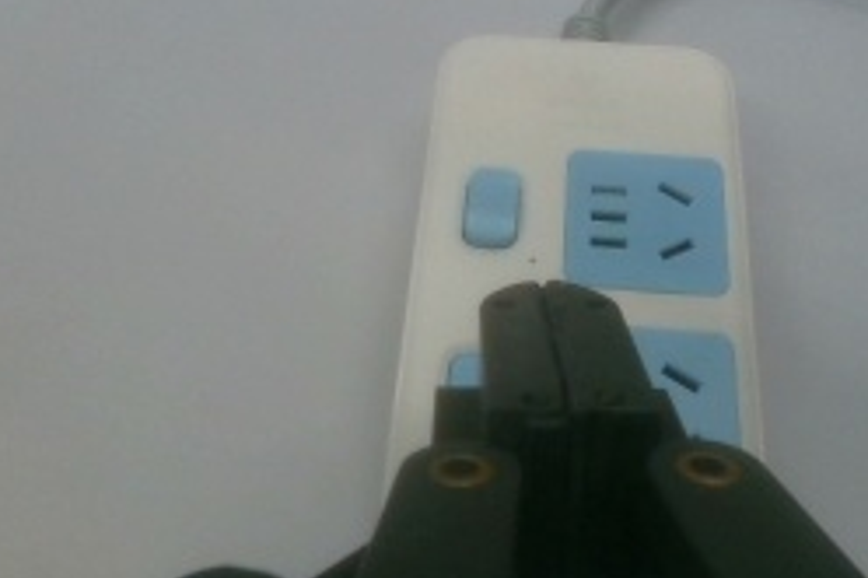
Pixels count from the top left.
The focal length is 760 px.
### Which side of the frame, left or right, is free of the white power strip?
Left

### If the white power strip were dragged vertically to the bottom of the photo, would the bottom-left quarter contain it?
No

